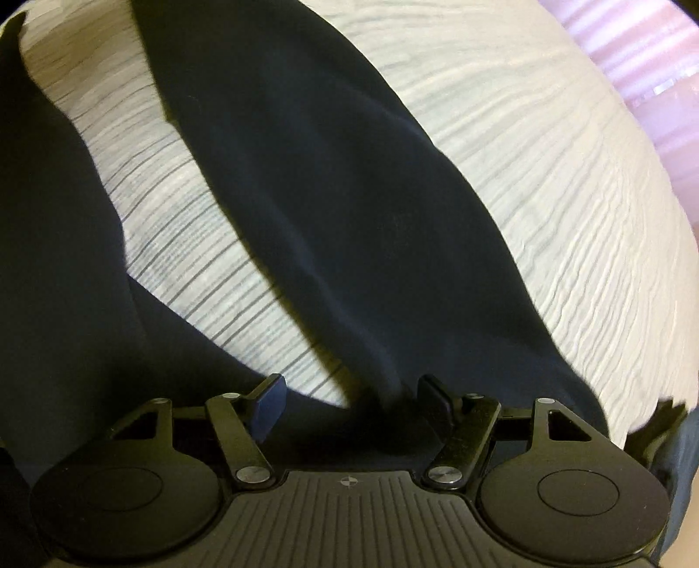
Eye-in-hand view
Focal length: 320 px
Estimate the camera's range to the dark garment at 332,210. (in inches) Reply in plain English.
The depth of the dark garment at 332,210 is 7.5 inches.

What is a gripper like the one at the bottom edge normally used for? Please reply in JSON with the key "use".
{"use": "grasping and holding objects"}

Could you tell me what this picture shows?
A black gripper is at the bottom edge, over dark cloth spread on a pale, ridged surface, with something pinkish in the upper right corner.

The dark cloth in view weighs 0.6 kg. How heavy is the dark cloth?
0.6 kg

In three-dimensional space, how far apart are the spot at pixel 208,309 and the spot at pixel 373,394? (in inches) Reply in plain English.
Measured point to point, the spot at pixel 208,309 and the spot at pixel 373,394 are 3.8 inches apart.

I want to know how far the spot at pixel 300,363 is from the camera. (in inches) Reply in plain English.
The range from the camera to the spot at pixel 300,363 is 6.1 inches.

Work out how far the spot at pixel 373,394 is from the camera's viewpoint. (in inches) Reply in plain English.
The distance between the lens and the spot at pixel 373,394 is 6.3 inches.

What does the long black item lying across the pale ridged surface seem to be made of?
Dark fabric

